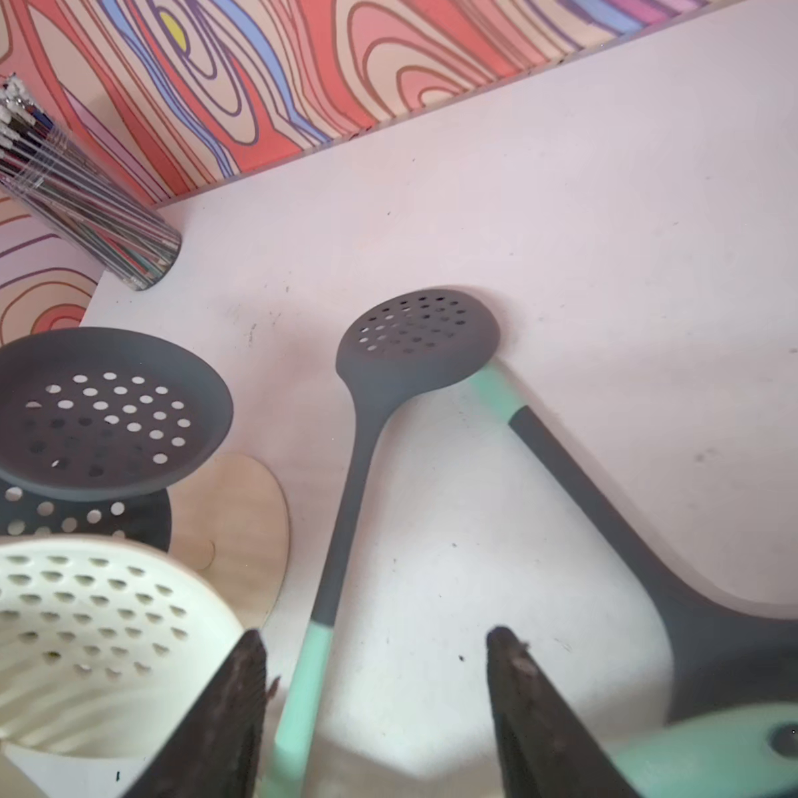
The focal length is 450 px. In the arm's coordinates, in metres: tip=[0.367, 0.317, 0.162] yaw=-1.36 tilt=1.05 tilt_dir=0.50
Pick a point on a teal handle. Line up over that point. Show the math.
Teal handle: at (707, 757)
Going straight down, the gripper lands at: (519, 663)
Gap right in the image: about 0.065 m
Gap up in the image: about -0.026 m
Image right, in the arm's axes = (cos(yaw), sin(yaw)) = (cos(-1.36), sin(-1.36)) = (0.209, -0.978)
Image up, in the arm's axes = (-sin(yaw), cos(yaw)) = (0.978, 0.209)
Move = gap right * image right + gap up * image up = 0.065 * (0.209, -0.978) + (-0.026) * (0.978, 0.209) = (-0.012, -0.069) m
Target = tip + move = (0.367, 0.317) + (-0.012, -0.069) = (0.355, 0.248) m
Length of the move = sqrt((-0.012)^2 + (-0.069)^2) = 0.070 m
Lined up already (within 0.02 m)? 0.070 >= 0.02, so no
